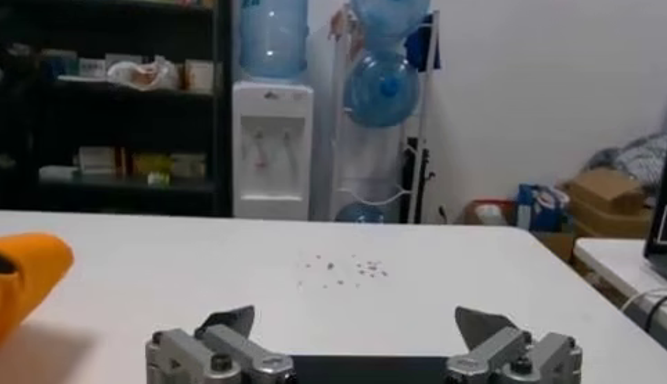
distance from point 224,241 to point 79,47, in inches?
66.4 inches
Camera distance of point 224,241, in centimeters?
63.3 centimeters
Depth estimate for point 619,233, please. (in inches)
74.3 inches
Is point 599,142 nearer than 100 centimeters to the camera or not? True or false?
False
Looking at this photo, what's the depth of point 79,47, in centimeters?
189.1 centimeters
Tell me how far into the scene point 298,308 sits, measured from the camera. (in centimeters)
49.0 centimeters
